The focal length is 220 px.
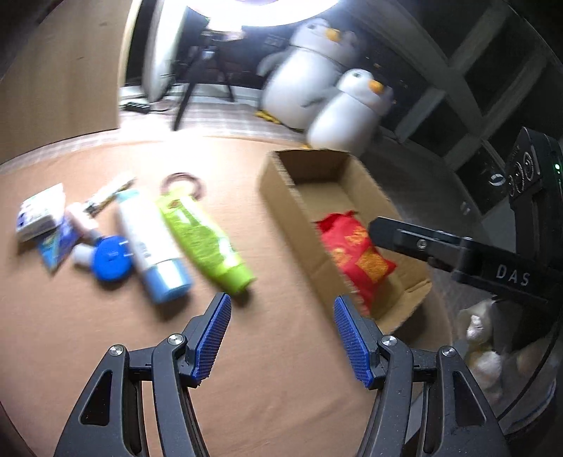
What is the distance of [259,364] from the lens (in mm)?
194

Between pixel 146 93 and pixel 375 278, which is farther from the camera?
pixel 146 93

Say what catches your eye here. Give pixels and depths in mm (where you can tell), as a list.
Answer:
- green tube (206,243): 224 mm
- small white box (40,214)
- round blue lid (111,258): 171 mm
- dark ring (183,183)
- pale blue cap (168,281): 175 mm

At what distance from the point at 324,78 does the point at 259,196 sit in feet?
0.937

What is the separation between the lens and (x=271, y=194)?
0.934 feet

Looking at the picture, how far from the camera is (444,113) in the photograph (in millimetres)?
701

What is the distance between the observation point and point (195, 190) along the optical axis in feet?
0.880

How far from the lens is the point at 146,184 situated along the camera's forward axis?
24.1cm

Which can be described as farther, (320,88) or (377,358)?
(320,88)

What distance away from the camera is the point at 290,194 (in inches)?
9.66

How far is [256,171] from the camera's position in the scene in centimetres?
32.9

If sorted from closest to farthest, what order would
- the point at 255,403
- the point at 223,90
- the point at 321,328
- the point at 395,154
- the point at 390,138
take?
the point at 255,403, the point at 321,328, the point at 223,90, the point at 395,154, the point at 390,138

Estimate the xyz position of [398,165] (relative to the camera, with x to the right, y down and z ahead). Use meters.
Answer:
(0.381, -0.246, 0.613)

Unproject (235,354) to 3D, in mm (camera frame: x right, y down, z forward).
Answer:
(-47, 115, 191)

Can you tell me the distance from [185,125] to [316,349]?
41.5 centimetres

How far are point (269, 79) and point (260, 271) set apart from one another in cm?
40.9

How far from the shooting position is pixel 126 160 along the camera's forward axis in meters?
0.244
